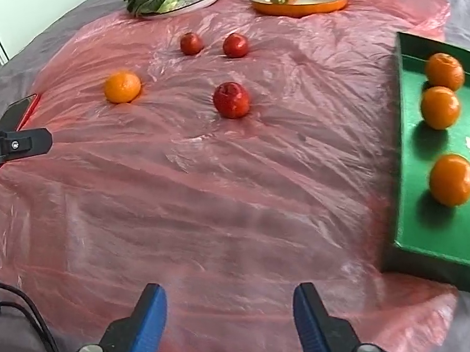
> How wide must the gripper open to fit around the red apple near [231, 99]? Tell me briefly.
I'd put it at 3.5 cm.
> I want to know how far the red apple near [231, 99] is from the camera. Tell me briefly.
Roughly 28.8 cm from the viewpoint.
